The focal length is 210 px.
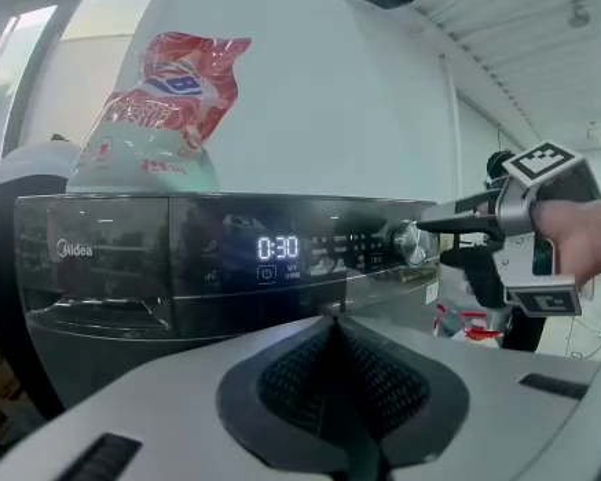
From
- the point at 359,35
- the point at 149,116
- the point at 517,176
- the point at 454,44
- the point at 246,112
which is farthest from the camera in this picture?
the point at 454,44

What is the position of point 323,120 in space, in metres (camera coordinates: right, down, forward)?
(0.123, -0.710, 1.094)

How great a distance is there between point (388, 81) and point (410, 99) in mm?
262

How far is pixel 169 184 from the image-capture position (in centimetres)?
19.7

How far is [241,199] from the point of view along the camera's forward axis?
19.4cm

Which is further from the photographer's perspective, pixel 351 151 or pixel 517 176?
pixel 351 151

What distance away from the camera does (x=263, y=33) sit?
0.881m

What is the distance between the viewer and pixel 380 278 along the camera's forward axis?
0.259m

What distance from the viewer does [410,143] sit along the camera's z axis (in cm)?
135.5

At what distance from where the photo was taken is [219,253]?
18.8 cm

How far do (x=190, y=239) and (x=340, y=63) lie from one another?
150.5cm

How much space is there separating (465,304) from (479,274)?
1.502 meters

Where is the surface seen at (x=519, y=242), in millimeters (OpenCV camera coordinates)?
(176, 7, 115)

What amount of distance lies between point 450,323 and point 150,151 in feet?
6.121

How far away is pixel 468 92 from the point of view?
5.756 ft

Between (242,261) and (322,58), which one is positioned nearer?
(242,261)

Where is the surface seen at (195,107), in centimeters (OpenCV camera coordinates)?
(-13.9, -16.3, 22.4)

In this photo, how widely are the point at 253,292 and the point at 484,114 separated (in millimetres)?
3902

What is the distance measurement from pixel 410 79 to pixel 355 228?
1.908 metres

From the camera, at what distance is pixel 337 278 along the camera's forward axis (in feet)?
0.769

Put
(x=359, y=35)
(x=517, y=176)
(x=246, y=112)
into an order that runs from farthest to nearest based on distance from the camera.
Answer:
(x=359, y=35) > (x=246, y=112) > (x=517, y=176)

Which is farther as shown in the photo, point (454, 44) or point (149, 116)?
point (454, 44)

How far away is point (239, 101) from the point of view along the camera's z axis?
3.049ft
